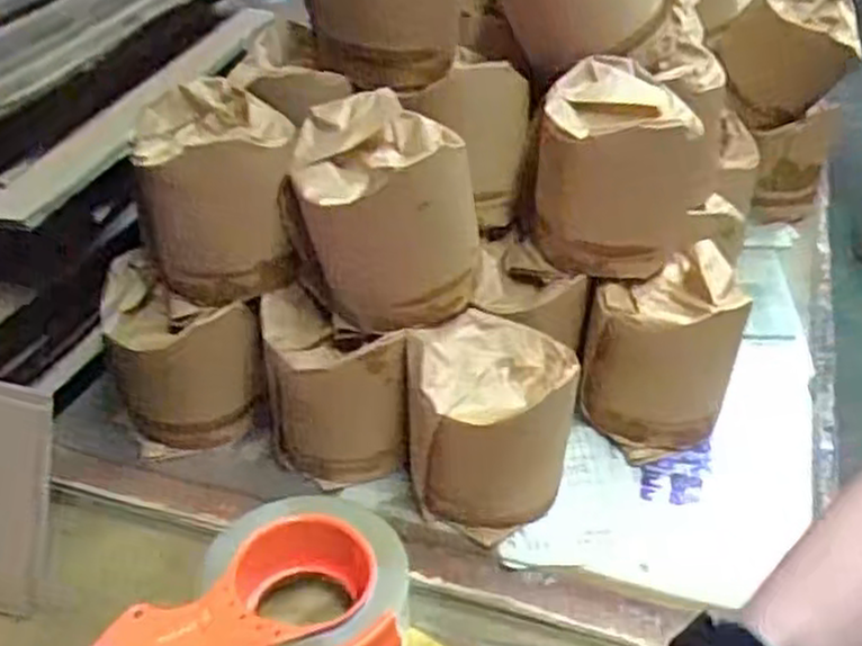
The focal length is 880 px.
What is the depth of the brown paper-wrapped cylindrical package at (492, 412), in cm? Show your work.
Edge pixels: (492, 314), (492, 545)
True span ≈ 14.7 cm
Span in the image = 545 - 314 = 231 px
Depth = focal length * true span / span in the image = 880 * 14.7 / 231 = 56.0 cm
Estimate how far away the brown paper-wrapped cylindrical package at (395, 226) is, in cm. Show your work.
Edge pixels: (383, 90), (383, 333)
True span ≈ 15.3 cm
Span in the image = 333 - 90 = 243 px
Depth = focal length * true span / span in the image = 880 * 15.3 / 243 = 55.4 cm
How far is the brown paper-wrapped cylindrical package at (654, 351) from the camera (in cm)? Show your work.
Edge pixels: (702, 240), (637, 463)
True span ≈ 16.1 cm
Span in the image = sqrt((702 - 637)^2 + (463 - 240)^2) = 232 px
Depth = focal length * true span / span in the image = 880 * 16.1 / 232 = 61.1 cm
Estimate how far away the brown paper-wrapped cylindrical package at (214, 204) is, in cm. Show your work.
Edge pixels: (216, 76), (216, 306)
True span ≈ 15.2 cm
Span in the image = 306 - 76 = 230 px
Depth = focal length * true span / span in the image = 880 * 15.2 / 230 = 58.2 cm
